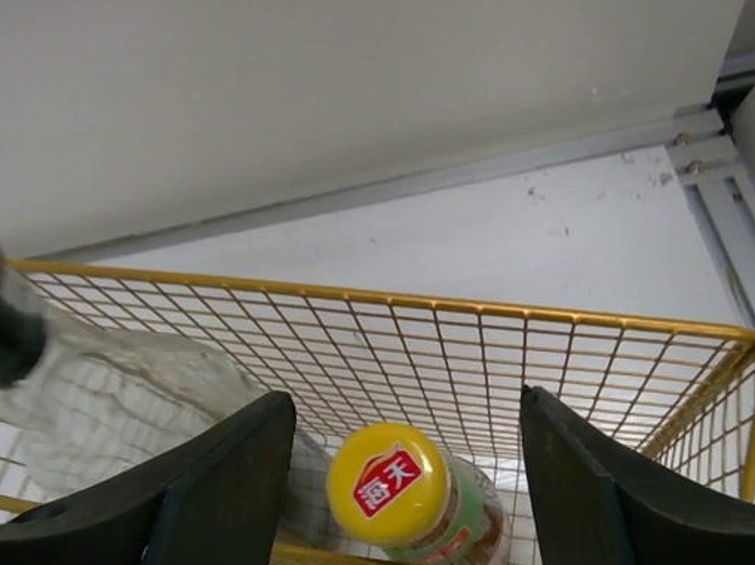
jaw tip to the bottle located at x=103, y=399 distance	8 cm
